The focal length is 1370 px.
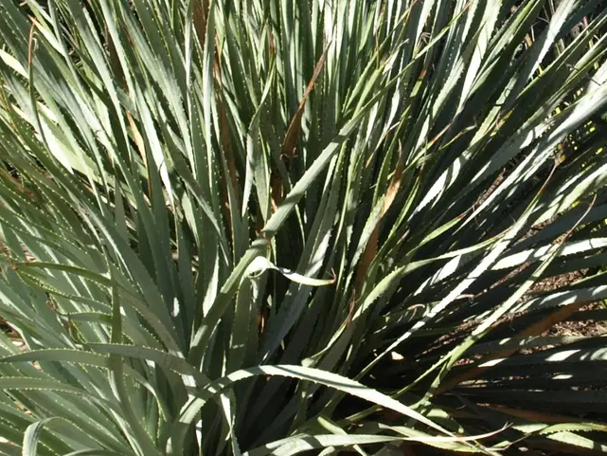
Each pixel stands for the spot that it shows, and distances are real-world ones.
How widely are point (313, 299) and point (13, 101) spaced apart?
113 cm

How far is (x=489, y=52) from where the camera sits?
3.45 meters

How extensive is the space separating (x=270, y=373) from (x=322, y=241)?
39 cm

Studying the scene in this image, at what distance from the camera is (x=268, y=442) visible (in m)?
2.90

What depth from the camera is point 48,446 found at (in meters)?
2.89

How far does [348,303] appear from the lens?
3.00 meters

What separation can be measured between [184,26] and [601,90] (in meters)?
0.97

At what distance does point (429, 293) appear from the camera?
3183 millimetres

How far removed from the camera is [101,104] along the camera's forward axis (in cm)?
332

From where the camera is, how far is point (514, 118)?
11.2 ft

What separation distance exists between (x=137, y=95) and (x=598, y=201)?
1185mm

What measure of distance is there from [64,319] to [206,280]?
0.30m

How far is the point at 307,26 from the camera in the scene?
11.3 ft

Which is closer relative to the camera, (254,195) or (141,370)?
(141,370)

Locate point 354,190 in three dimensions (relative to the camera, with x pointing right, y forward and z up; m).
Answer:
(0.11, 3.07, 0.08)

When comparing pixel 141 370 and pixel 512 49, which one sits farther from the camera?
pixel 512 49

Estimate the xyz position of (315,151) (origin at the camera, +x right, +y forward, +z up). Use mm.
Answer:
(31, 3252, 180)

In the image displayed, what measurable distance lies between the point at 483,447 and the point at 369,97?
0.81m

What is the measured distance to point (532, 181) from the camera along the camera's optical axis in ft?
11.5

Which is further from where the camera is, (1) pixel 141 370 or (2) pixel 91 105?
(2) pixel 91 105

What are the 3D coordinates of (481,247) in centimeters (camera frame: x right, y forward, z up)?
(37, 283, -4)
